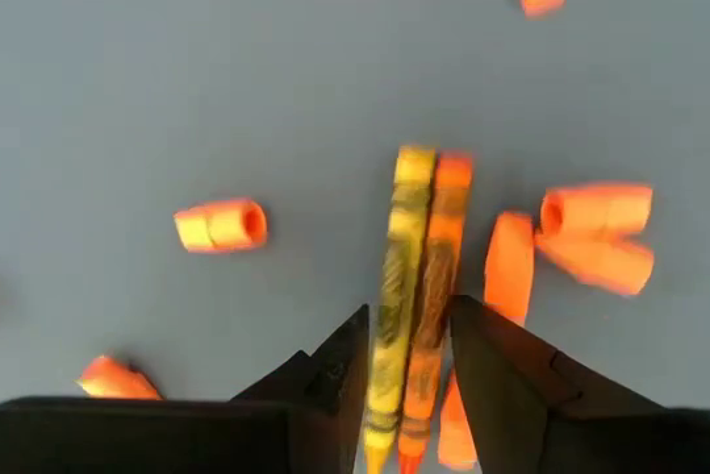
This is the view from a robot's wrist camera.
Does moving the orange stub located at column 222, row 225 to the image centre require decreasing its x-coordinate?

No

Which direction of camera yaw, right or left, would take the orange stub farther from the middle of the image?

Right

